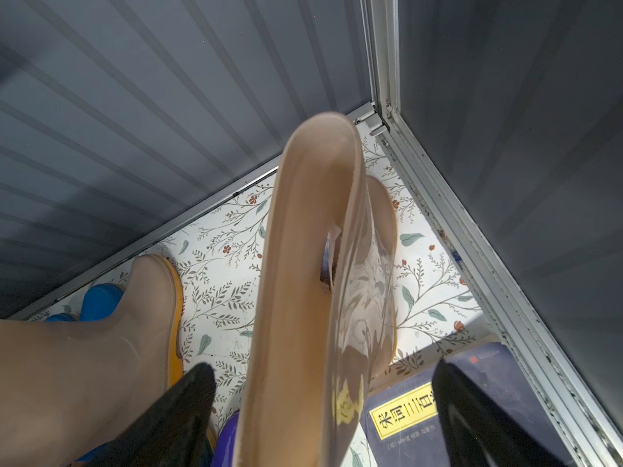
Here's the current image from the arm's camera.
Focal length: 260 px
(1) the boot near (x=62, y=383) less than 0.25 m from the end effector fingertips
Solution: No
